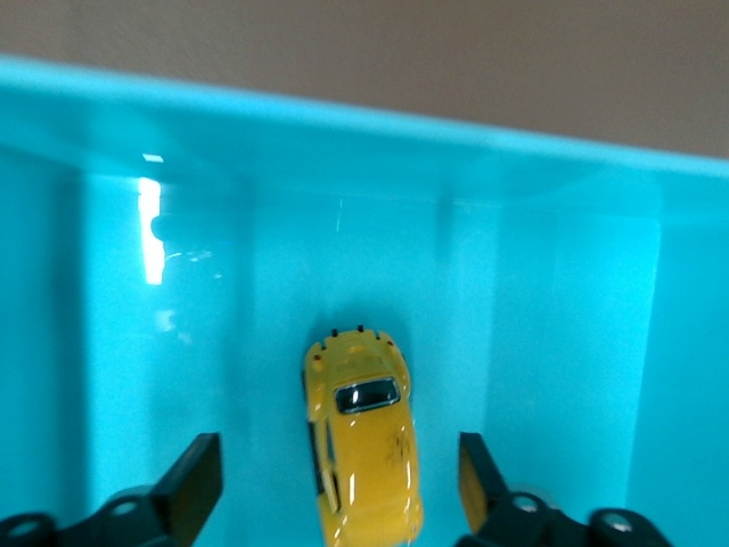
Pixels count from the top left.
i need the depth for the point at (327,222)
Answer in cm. 18.8 centimeters
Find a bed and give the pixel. Not in the image
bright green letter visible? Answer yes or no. No
